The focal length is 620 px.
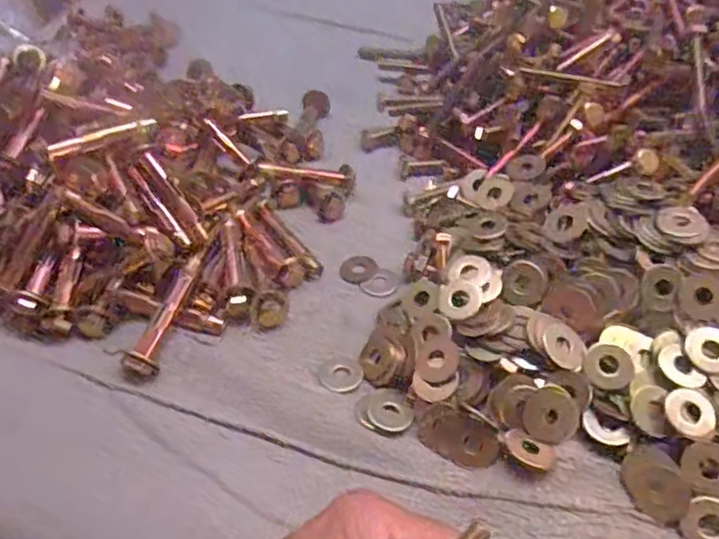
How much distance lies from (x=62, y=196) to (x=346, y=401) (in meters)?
0.18

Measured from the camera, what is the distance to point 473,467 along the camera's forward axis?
26.6 cm

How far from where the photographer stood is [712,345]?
10.60 inches

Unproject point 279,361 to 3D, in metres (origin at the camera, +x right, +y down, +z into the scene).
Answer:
(-0.040, 0.046, 0.307)

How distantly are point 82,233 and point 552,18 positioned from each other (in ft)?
0.97

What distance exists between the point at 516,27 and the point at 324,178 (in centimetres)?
15.0

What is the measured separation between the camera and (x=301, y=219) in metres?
0.38

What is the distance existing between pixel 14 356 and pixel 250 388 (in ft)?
0.40

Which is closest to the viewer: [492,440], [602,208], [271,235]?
[492,440]

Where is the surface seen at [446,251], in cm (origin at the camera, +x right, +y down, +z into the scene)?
(4.5, -0.9, 31.7)

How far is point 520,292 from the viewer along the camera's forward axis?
11.34 inches

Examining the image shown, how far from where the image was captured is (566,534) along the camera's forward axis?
246 mm

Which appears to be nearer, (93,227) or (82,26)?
(93,227)

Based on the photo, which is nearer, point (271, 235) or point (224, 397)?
point (224, 397)

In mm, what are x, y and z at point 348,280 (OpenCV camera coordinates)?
(-6, 6, 346)

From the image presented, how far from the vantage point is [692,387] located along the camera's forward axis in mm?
261

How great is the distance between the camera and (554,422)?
0.884ft

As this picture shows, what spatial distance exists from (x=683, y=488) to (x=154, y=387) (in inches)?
9.16

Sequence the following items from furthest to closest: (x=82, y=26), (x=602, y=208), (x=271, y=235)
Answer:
(x=82, y=26), (x=271, y=235), (x=602, y=208)

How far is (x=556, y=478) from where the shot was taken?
25.9cm

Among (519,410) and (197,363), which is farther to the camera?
(197,363)

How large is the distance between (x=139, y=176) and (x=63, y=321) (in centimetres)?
8.5

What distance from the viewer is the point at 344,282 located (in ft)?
1.13
